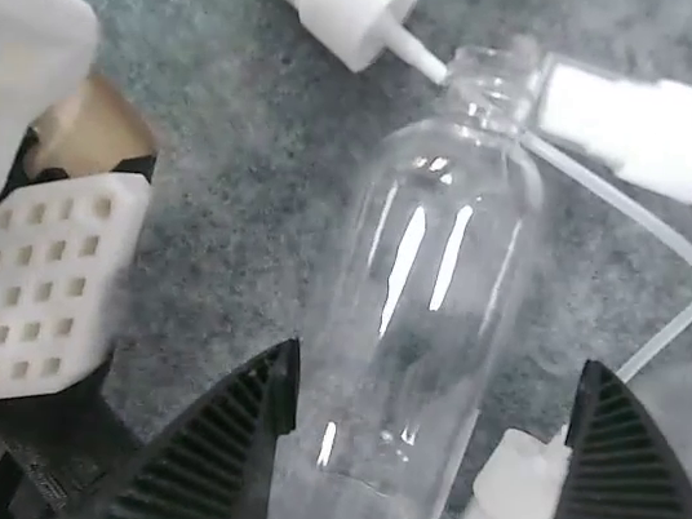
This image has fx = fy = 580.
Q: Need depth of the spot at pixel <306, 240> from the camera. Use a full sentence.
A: Looking through the camera, the spot at pixel <306, 240> is about 15.2 centimeters away.
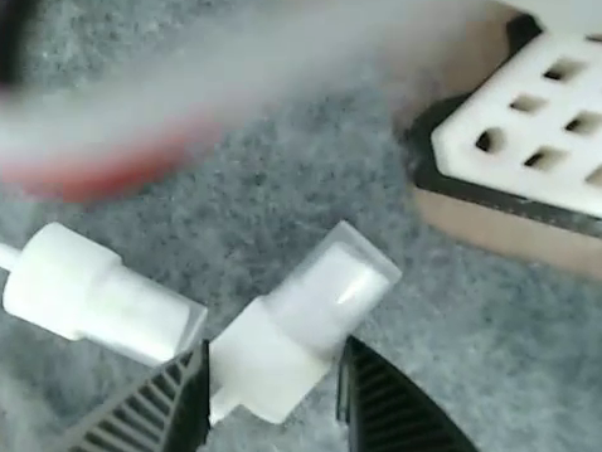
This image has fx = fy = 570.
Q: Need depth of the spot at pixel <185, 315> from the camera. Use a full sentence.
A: Looking through the camera, the spot at pixel <185, 315> is about 13.5 centimeters away.
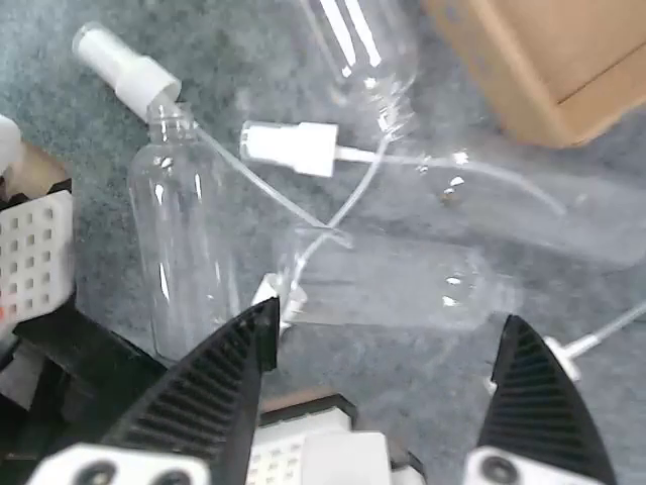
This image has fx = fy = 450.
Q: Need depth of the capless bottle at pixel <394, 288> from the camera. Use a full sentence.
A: Looking through the camera, the capless bottle at pixel <394, 288> is about 23.6 centimeters away.
